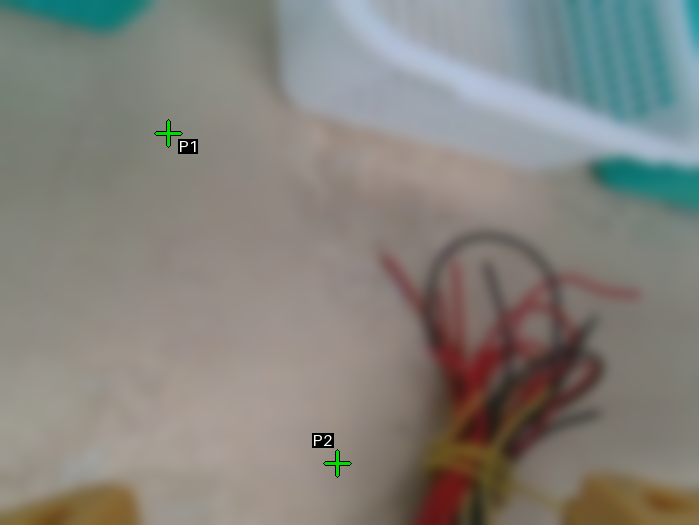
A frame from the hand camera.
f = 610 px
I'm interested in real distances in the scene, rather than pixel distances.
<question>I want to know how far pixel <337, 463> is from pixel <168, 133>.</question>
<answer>Close to 170 mm.</answer>
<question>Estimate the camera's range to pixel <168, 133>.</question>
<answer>About 280 mm.</answer>
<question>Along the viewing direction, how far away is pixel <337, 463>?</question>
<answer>The camera is 280 mm from pixel <337, 463>.</answer>
